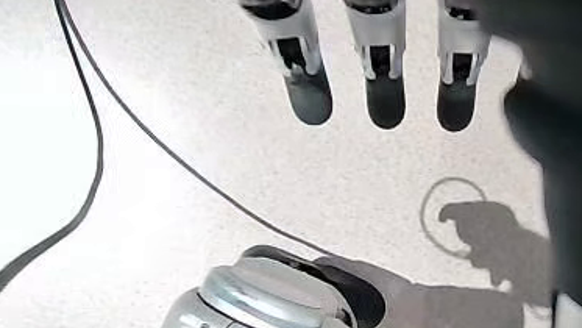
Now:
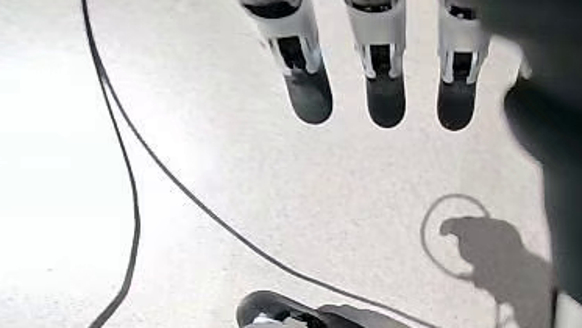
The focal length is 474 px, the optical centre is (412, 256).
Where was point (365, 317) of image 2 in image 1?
[362, 269]
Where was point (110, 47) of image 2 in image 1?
[85, 17]
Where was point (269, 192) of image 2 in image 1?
[256, 153]
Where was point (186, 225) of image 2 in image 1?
[178, 190]
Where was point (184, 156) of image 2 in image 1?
[170, 122]
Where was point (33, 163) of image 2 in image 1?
[22, 137]
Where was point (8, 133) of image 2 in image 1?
out of view
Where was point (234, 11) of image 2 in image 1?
out of view
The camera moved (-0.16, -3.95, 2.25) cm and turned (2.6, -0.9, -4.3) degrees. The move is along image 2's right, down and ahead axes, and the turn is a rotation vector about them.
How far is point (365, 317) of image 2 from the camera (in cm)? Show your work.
Same point in image 1: (362, 269)
Lens distortion: small
With the camera's turn undone = (362, 269) rotated by (-2.6, 0.9, 4.3) degrees = (368, 287)
Parallax in y = 287 − 317 = -30 px
Pixels from centre = 287 − 256 = 31 px
Depth = (focal length × move down − pixels from centre × move ahead) ÷ parallax = (474 × (-3.95) − 31 × 2.25) ÷ (-30) = (-1872.3 − 69.75) ÷ (-30) = -1942.05 ÷ (-30) = 64.7 cm
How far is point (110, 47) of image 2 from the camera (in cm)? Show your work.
Same point in image 1: (85, 17)
Lens distortion: too large to triangulate
Estimated depth ≈ 55.8 cm
